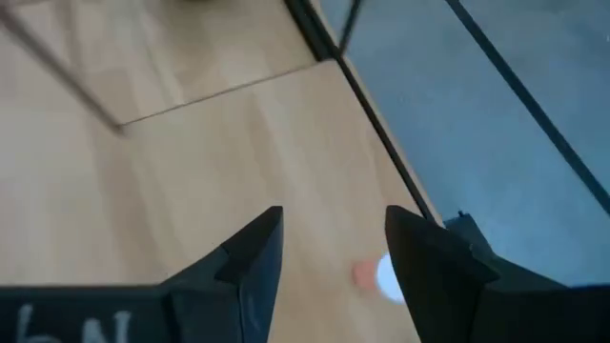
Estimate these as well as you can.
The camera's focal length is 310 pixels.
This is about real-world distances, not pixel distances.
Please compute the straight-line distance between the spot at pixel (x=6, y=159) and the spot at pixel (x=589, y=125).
77.3 inches
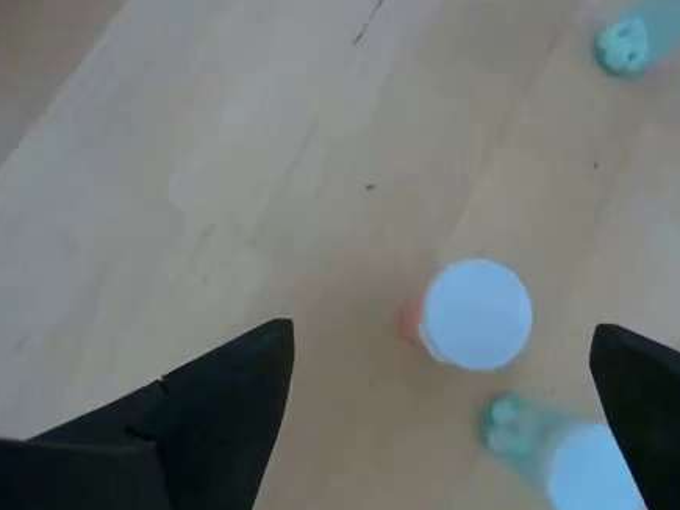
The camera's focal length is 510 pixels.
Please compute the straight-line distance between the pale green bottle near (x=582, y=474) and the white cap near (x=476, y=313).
1.8 inches
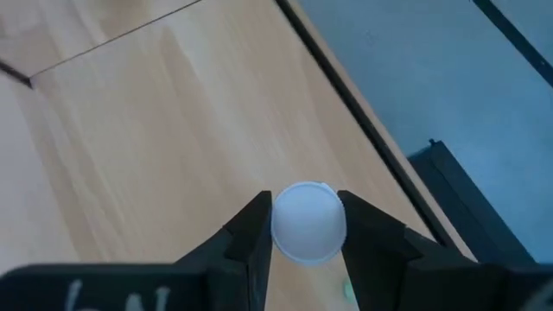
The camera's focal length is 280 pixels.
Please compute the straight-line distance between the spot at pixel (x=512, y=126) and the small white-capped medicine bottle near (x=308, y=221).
55.3 inches
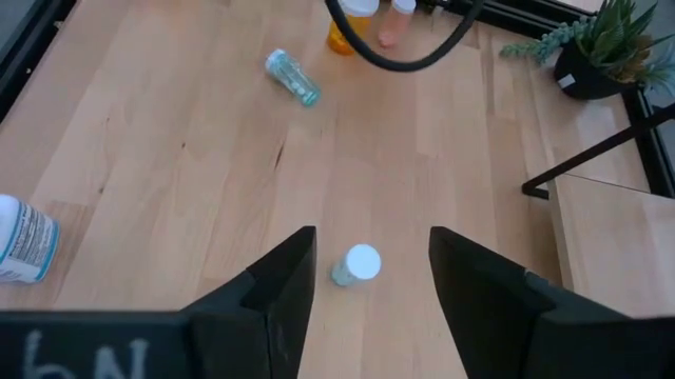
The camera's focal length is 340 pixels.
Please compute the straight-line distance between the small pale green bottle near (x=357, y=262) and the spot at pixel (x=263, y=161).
5.6 inches
